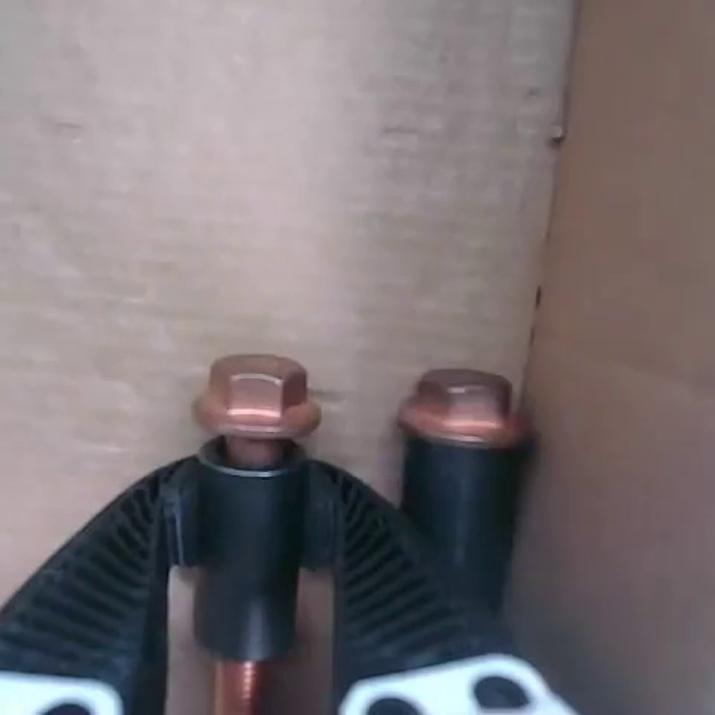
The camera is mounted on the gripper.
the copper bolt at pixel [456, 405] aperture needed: 20 millimetres
